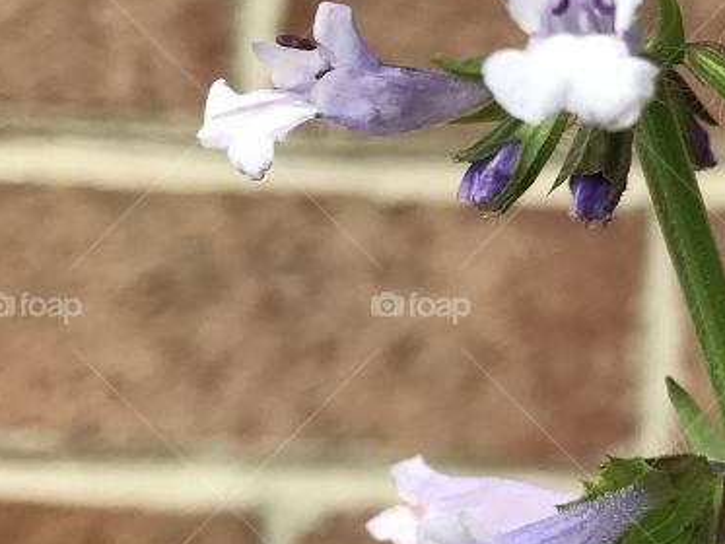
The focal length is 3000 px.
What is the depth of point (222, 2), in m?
0.388
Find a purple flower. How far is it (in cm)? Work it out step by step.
Location: (327, 94)
Opposite edges: (203, 113), (477, 82)
Apparent size = sqrt((477 - 203)^2 + (113 - 82)^2) = 276 px
Real size ≈ 2.3 cm
Distance = focal length * real size / apparent size = 3000 * 2.3 / 276 = 25.0 cm
